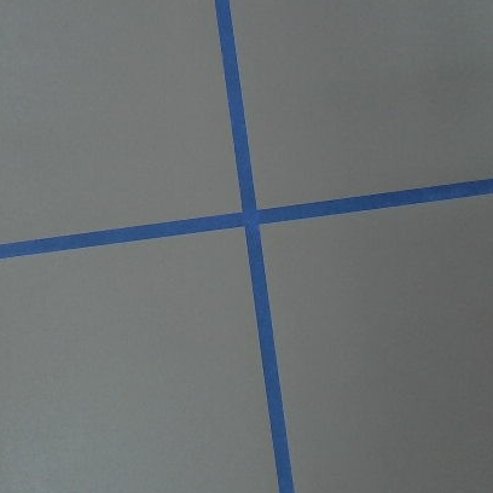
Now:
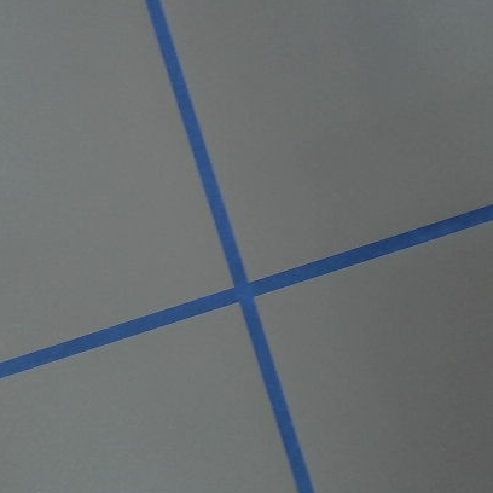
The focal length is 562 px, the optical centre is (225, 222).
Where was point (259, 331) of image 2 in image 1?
[258, 257]
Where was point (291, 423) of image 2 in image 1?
[272, 347]
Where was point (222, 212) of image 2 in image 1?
[244, 138]
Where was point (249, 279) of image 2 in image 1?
[258, 207]
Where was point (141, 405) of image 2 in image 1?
[136, 306]
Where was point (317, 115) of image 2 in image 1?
[353, 59]
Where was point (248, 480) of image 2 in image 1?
[223, 391]
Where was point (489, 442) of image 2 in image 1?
[453, 397]
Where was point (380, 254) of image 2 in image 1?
[387, 205]
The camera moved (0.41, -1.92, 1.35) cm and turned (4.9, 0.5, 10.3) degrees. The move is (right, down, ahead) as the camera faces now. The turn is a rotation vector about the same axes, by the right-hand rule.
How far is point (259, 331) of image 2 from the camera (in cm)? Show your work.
Match in image 1: (258, 257)
Lens distortion: small
Without the rotation = (258, 257) rotated by (-4.9, -0.5, -10.3) degrees = (263, 299)
Disparity in y = 299 - 331 = -32 px
Pixels from centre = 299 - 222 = 77 px
Depth = (focal length · move down - pixels from centre · move ahead) / disparity = (562 · (-1.92) - 77 · 1.35) / (-32) = (-1079.04 - 103.95) / (-32) = -1182.99 / (-32) = 37.0 cm
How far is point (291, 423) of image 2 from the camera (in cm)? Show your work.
Match in image 1: (272, 347)
Lens distortion: small
Without the rotation = (272, 347) rotated by (-4.9, -0.5, -10.3) degrees = (295, 388)
Disparity in y = 388 - 423 = -35 px
Pixels from centre = 388 - 222 = 166 px
Depth = (focal length · move down - pixels from centre · move ahead) / disparity = (562 · (-1.92) - 166 · 1.35) / (-35) = (-1079.04 - 224.1) / (-35) = -1303.14 / (-35) = 37.2 cm
